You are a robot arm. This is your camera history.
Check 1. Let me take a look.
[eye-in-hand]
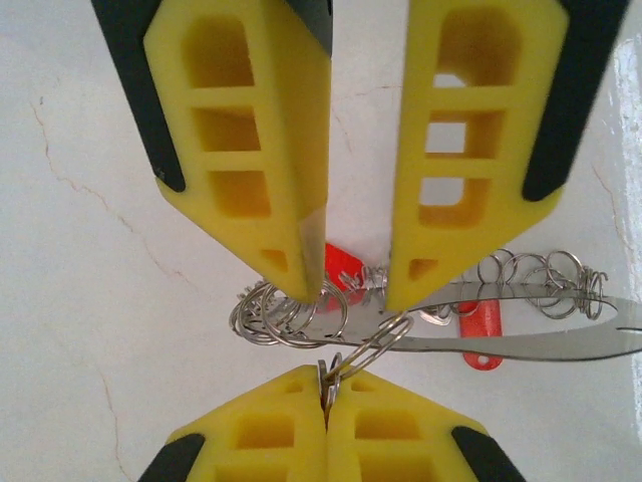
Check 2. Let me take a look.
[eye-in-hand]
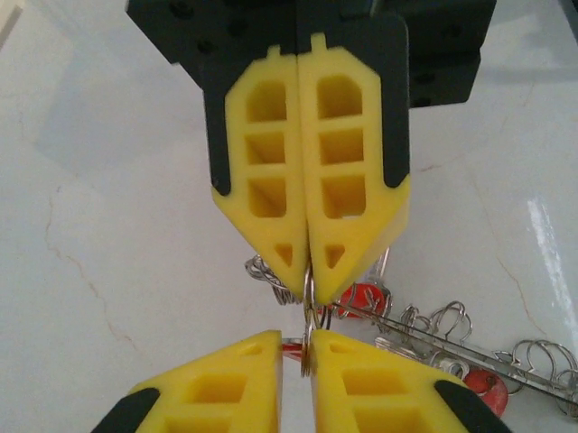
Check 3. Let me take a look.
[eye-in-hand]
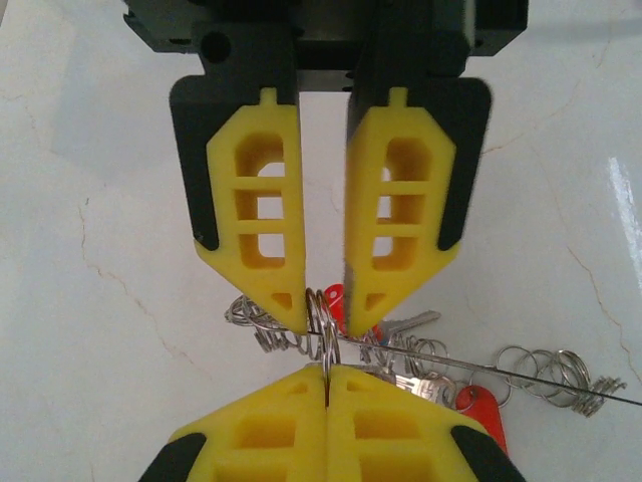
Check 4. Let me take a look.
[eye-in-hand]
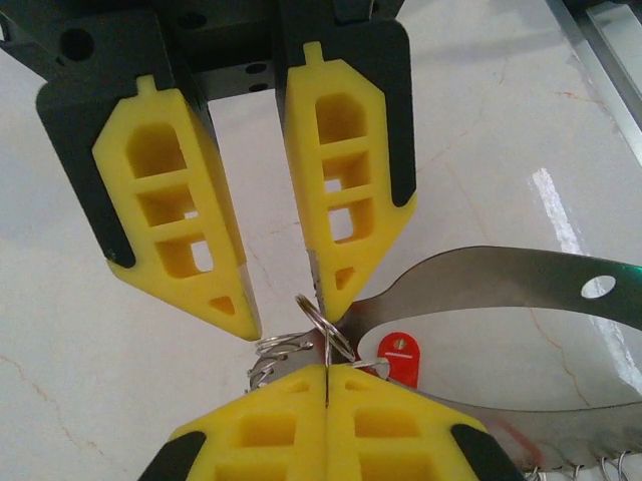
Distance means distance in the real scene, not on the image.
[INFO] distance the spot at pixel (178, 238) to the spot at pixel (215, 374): 6.8 inches
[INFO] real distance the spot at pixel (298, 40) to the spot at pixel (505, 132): 7.8 inches
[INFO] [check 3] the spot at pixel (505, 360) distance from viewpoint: 8.7 inches
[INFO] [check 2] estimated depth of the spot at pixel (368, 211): 3.4 inches
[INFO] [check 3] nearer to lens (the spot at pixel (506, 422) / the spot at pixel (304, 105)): the spot at pixel (506, 422)
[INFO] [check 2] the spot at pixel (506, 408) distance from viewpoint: 7.4 inches
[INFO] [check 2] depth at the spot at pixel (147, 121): 14.6 inches
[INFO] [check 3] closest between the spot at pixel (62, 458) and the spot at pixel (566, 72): the spot at pixel (566, 72)
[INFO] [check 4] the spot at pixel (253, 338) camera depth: 3.8 inches
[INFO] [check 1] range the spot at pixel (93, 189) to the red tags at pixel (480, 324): 11.5 inches
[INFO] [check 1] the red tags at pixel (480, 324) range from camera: 8.7 inches
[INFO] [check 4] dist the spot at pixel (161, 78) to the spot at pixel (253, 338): 2.4 inches
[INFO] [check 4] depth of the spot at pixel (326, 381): 3.2 inches
